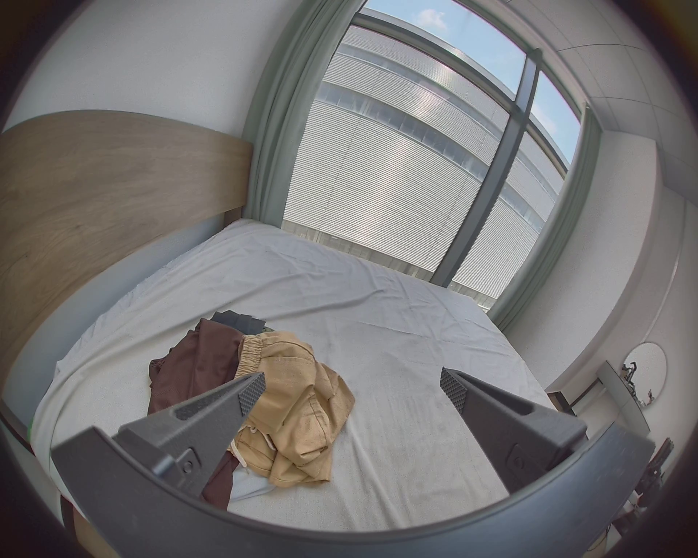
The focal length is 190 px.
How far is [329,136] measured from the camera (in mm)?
1043

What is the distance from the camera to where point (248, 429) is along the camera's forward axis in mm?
240

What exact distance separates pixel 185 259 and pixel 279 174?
0.725 metres

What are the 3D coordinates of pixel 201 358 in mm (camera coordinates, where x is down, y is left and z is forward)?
(156, 288, 294)

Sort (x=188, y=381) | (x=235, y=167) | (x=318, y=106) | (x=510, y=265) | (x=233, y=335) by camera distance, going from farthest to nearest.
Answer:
(x=510, y=265), (x=318, y=106), (x=235, y=167), (x=233, y=335), (x=188, y=381)

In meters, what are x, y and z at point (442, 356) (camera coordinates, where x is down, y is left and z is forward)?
(0.313, -0.383, 0.683)

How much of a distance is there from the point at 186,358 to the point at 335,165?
126.8 centimetres

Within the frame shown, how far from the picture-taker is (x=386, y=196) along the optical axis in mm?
1256

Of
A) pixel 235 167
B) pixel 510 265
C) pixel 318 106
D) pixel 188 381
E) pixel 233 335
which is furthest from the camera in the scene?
pixel 510 265

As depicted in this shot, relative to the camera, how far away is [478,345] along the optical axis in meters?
0.854

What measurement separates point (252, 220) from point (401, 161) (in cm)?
107.3

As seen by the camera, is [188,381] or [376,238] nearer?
[188,381]

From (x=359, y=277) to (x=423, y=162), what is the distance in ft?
3.121

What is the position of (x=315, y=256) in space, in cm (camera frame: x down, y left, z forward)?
(-12.5, 18.5, 103.2)

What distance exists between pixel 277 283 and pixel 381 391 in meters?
0.518

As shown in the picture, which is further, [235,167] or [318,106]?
[318,106]

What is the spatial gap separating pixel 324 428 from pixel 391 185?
1361mm

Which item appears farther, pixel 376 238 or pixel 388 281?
pixel 376 238

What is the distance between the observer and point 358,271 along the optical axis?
3.550 feet

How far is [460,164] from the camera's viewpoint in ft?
3.800

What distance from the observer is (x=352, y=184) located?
1.201 metres

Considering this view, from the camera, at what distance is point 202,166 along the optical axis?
0.571 metres

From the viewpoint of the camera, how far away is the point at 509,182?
112.2 cm
